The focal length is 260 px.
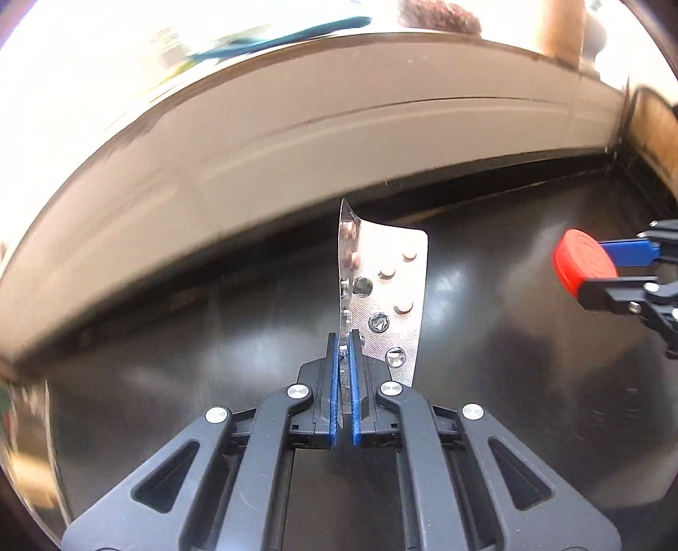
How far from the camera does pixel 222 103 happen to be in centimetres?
12.2

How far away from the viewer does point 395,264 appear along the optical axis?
0.475ft

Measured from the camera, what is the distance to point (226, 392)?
186mm

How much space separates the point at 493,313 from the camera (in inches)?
7.47

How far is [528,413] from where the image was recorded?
0.140 m

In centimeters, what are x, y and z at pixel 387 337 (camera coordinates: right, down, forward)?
(2.5, 3.3, 13.6)

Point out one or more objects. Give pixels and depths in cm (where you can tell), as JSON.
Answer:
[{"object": "wooden panel", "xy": [654, 127]}, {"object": "black counter", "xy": [169, 364], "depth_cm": 20.4}, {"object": "red cap", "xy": [582, 261]}]

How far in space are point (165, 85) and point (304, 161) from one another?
0.409 ft

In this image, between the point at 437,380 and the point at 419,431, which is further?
the point at 437,380

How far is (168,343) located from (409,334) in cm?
22.9

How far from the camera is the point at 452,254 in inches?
8.93

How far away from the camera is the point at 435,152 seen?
0.196 meters

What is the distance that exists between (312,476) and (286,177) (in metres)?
0.220

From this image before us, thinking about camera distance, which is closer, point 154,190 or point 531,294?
point 154,190

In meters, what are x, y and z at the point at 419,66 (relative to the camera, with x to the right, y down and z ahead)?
(0.054, -0.143, 0.129)

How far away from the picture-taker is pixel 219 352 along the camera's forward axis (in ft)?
0.676

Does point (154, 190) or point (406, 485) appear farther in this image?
point (154, 190)

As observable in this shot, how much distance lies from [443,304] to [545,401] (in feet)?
0.412
